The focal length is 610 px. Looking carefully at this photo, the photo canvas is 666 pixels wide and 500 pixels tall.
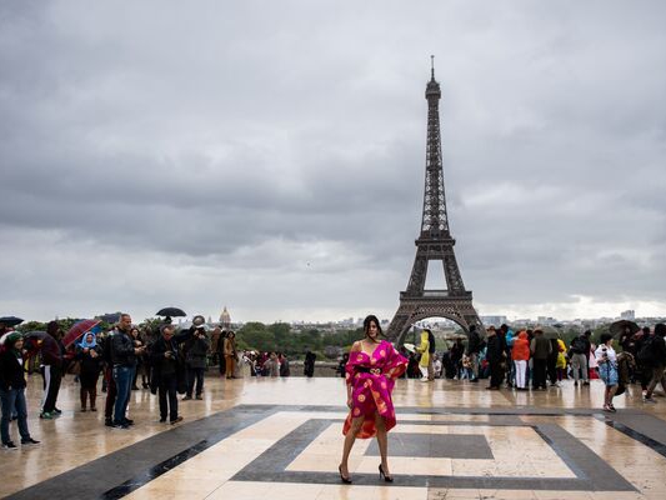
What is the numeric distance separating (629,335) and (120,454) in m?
13.2

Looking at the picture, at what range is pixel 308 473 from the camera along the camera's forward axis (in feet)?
23.9

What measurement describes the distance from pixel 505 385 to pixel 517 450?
979 cm

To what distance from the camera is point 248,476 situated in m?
7.13

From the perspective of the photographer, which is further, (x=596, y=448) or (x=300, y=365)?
(x=300, y=365)

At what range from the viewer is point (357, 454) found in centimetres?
830

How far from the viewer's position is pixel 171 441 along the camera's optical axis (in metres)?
9.26

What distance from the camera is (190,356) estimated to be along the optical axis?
1421 cm

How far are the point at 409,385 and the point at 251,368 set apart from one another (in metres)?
9.24

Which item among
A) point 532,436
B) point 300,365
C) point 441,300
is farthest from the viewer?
point 441,300

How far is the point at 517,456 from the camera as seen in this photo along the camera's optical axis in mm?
8129

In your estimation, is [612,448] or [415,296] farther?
[415,296]

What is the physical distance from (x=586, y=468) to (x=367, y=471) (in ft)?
8.80

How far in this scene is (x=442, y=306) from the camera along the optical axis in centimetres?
6925

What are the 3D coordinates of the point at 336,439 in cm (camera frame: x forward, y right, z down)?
(937, 6, 289)

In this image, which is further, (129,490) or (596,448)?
(596,448)

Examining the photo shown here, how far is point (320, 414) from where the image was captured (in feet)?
39.3

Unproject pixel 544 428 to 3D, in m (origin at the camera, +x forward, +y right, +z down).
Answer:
(10.31, 3.54, 2.99)

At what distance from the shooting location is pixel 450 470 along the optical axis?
24.1 ft

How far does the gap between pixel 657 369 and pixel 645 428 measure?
13.2ft

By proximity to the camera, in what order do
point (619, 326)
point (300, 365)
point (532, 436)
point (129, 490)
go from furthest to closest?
1. point (300, 365)
2. point (619, 326)
3. point (532, 436)
4. point (129, 490)

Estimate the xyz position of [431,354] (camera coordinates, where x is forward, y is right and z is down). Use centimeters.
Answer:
(1844, 296, 314)

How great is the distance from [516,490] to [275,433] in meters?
4.46
